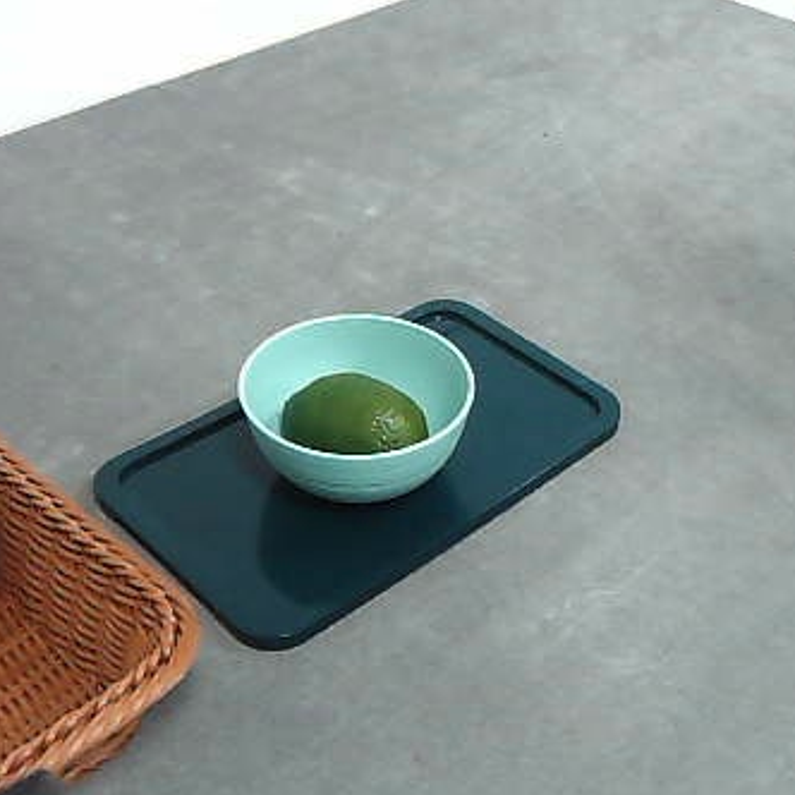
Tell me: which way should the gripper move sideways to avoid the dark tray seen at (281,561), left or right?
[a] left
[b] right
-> [b] right
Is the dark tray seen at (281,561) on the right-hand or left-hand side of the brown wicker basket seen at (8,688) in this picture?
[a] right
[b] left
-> [a] right
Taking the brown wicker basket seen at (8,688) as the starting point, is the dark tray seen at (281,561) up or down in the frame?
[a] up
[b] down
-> [a] up
